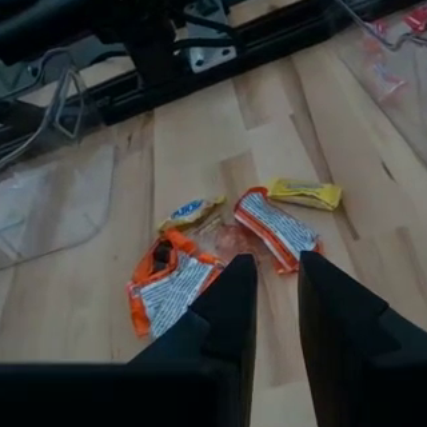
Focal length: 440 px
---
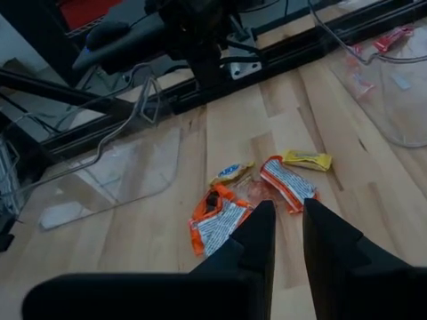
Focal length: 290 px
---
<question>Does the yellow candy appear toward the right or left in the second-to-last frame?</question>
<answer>Right</answer>
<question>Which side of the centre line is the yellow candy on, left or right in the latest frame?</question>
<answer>Right</answer>
